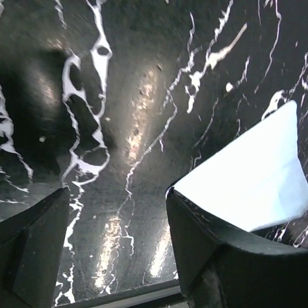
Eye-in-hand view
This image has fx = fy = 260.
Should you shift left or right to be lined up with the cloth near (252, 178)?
right

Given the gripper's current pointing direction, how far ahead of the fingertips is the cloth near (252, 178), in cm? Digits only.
6.4

